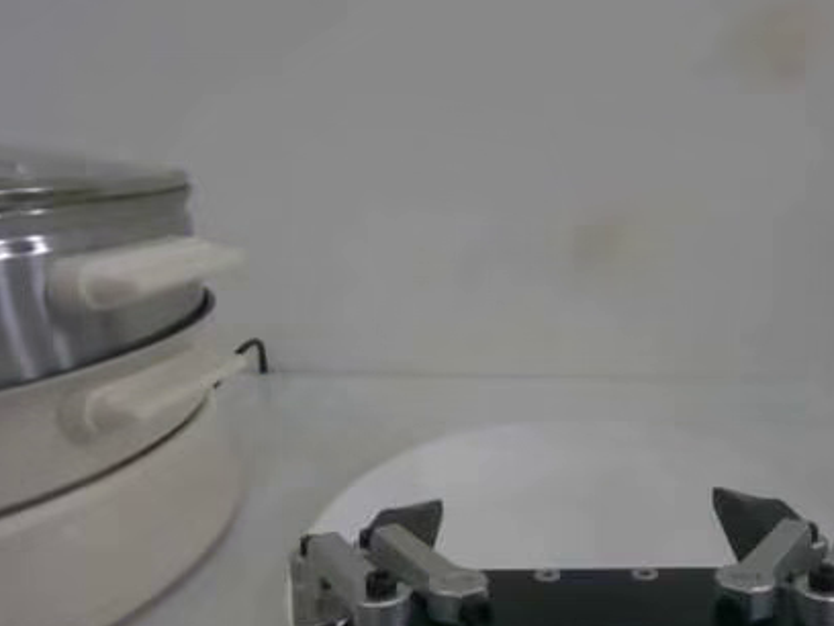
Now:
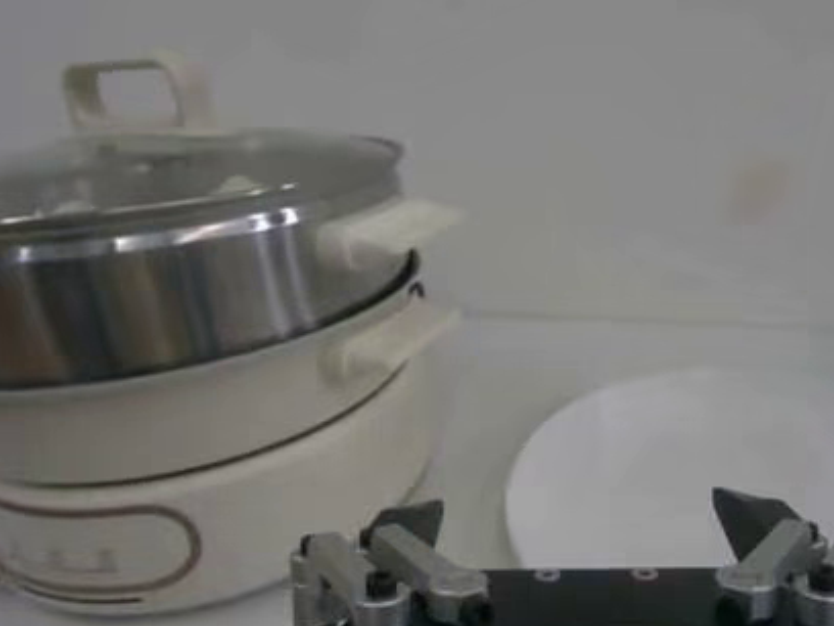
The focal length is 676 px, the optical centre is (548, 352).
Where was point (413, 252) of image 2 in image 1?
[208, 295]
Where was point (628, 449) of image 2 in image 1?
[450, 505]
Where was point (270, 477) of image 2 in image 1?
out of view
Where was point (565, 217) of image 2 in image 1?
[409, 271]
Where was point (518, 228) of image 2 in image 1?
[361, 282]
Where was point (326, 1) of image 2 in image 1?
[152, 48]
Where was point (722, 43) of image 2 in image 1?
[554, 102]
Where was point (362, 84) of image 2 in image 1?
[193, 134]
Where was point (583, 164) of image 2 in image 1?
[425, 218]
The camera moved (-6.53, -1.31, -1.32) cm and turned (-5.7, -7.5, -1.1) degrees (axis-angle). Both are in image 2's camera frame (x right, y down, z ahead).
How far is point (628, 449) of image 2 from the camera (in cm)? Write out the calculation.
Match in image 1: (450, 505)
Lens distortion: small
Without the rotation = (450, 505) rotated by (5.7, 7.5, 1.1) degrees = (538, 433)
Parallax in x = 538 - 628 = -90 px
Pixels from centre = 538 - 548 = -10 px
Depth = (focal length · move right - pixels from centre · move ahead) / parallax = (676 · (-6.53) - (-10) · (-1.32)) / (-90) = (-4414.28 - 13.2) / (-90) = -4427.48 / (-90) = 49.2 cm
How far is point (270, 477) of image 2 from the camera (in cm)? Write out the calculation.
Match in image 1: out of view, so can't triangulate
Depth by eye ≈ 35.5 cm
